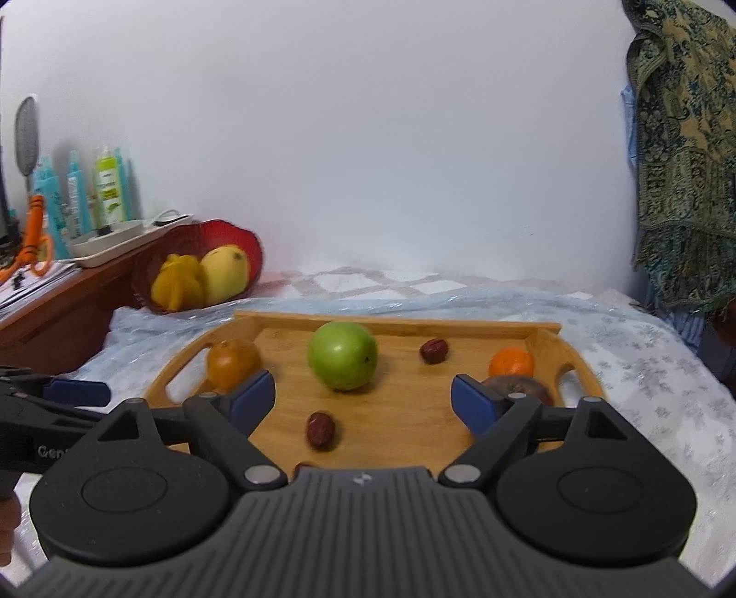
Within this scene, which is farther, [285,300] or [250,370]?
[285,300]

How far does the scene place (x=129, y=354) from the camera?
0.366 m

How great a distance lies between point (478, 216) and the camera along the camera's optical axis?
23.80 inches

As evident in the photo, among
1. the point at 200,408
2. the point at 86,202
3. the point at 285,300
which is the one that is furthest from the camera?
the point at 86,202

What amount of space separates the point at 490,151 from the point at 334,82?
0.314m

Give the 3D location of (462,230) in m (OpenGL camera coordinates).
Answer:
(0.184, 0.120, -0.620)

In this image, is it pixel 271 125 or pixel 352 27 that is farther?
pixel 271 125

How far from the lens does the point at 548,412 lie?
86 mm

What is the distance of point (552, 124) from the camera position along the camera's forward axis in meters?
0.505

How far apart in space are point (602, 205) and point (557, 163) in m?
0.129

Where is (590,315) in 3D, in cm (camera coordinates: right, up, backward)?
(32.3, -3.1, -41.5)

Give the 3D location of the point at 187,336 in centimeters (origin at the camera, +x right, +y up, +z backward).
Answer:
(-23.2, -5.6, -40.5)

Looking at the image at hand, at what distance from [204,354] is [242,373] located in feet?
0.341

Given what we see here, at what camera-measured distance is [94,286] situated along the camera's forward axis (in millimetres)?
407

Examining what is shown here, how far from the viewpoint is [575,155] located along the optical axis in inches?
20.35

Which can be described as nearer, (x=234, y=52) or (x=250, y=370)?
(x=250, y=370)

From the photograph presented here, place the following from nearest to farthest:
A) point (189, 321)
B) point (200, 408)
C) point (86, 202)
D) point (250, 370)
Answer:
point (200, 408) → point (250, 370) → point (189, 321) → point (86, 202)

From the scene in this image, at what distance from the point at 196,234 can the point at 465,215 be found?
0.499m

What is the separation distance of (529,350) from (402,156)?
1.368 feet

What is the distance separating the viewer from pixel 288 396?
0.288 m

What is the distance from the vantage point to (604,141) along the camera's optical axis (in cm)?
49.0

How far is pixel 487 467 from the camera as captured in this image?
2.32 inches

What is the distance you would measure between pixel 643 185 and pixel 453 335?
20.06 inches
